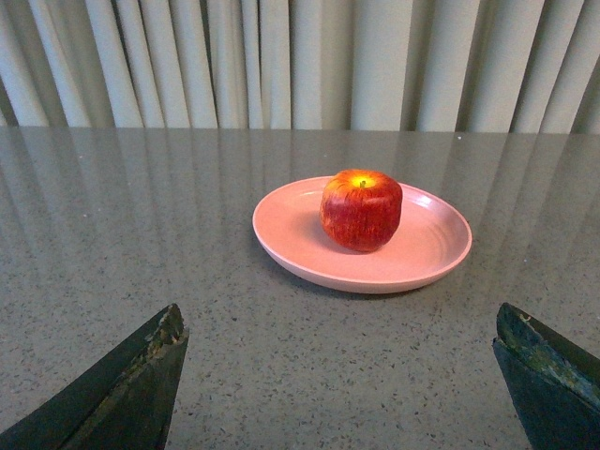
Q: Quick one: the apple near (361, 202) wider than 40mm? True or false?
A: True.
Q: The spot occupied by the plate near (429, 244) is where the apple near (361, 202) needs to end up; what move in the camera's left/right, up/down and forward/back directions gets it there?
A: Right by 72mm / down by 35mm / forward by 50mm.
